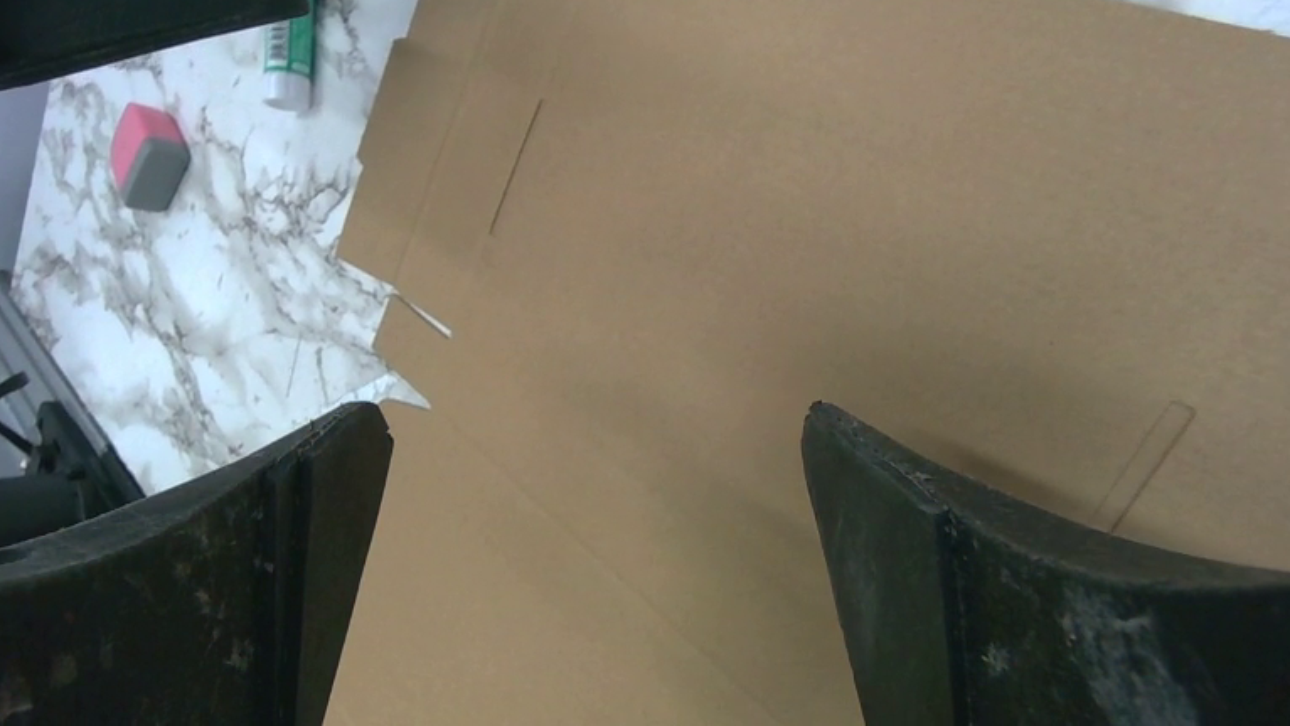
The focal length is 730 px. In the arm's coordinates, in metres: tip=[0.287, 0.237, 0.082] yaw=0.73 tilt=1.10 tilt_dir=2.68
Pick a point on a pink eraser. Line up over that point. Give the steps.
Pink eraser: pixel (149, 145)
Where the gripper would land: (740, 413)
Gap right in the image ≈ -0.333 m
Gap up in the image ≈ 0.144 m
Image right, in the arm's axes = (cos(yaw), sin(yaw)) = (cos(0.73), sin(0.73)) = (0.745, 0.667)
Image up, in the arm's axes = (-sin(yaw), cos(yaw)) = (-0.667, 0.745)
Move = gap right · image right + gap up · image up = -0.333 · (0.745, 0.667) + 0.144 · (-0.667, 0.745) = (-0.344, -0.115) m
Target = tip + move = (0.287, 0.237) + (-0.344, -0.115) = (-0.057, 0.122) m
Distance to move = √((-0.344)² + (-0.115)²) = 0.363 m
Lined up to begin with (within 0.02 m)? 0.363 ≥ 0.02, so no
